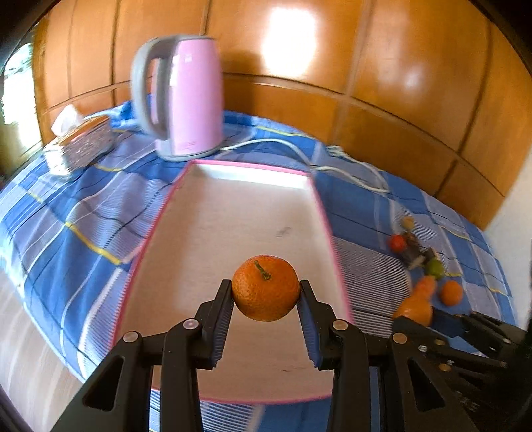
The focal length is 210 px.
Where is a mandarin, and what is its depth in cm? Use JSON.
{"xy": [265, 287], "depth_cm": 10.0}
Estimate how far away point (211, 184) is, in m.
0.30
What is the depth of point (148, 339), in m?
0.07
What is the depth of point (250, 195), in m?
0.29
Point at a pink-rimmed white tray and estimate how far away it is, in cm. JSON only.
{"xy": [233, 206], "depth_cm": 27.0}
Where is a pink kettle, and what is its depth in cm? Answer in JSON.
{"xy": [186, 96], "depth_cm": 26.5}
